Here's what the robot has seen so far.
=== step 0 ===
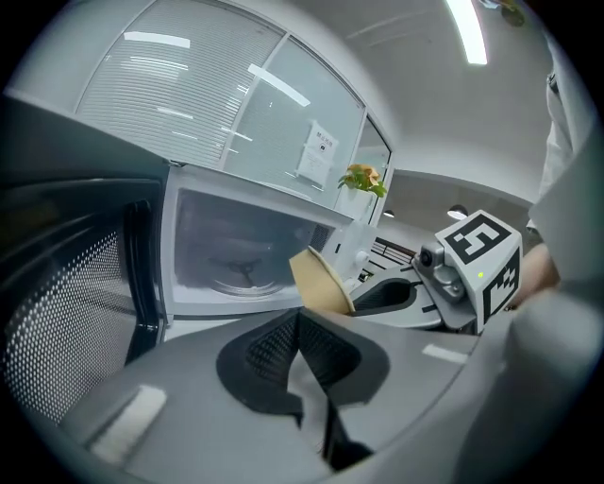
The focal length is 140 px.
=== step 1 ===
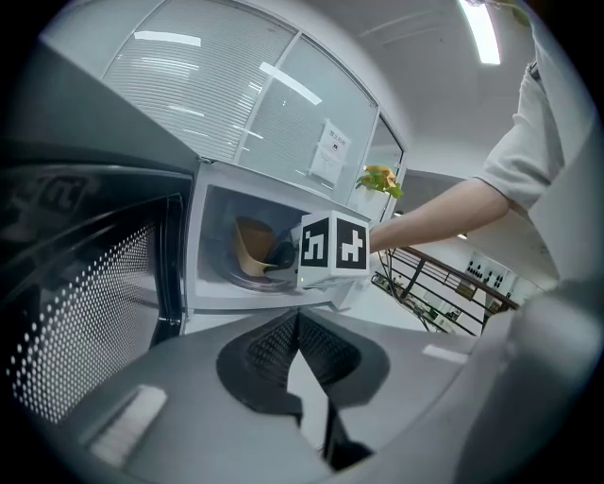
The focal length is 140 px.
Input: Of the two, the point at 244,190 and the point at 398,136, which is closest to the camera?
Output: the point at 244,190
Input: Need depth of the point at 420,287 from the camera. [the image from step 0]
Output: approx. 4.6 inches
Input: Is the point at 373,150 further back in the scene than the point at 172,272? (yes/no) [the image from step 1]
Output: yes
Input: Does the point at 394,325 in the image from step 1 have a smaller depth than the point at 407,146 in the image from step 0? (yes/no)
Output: yes
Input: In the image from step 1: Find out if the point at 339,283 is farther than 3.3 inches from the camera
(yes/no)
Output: yes
